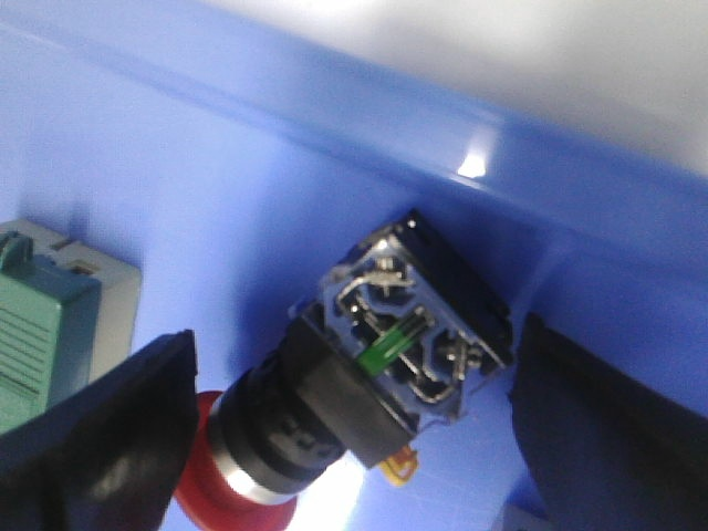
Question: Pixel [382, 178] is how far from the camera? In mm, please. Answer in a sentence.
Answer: The estimated depth of pixel [382, 178] from the camera is 126 millimetres.

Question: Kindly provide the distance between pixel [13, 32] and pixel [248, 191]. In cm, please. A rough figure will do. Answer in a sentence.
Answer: The real-world distance between pixel [13, 32] and pixel [248, 191] is approximately 8 centimetres.

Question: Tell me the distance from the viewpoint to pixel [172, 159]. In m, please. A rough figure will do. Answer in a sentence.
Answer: The estimated depth of pixel [172, 159] from the camera is 0.14 metres.

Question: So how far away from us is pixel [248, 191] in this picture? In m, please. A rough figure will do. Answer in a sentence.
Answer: Pixel [248, 191] has a depth from the camera of 0.14 metres.

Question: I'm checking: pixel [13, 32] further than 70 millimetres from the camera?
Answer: Yep.

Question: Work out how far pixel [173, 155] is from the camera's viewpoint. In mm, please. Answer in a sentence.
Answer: In camera coordinates, pixel [173, 155] has a depth of 142 millimetres.

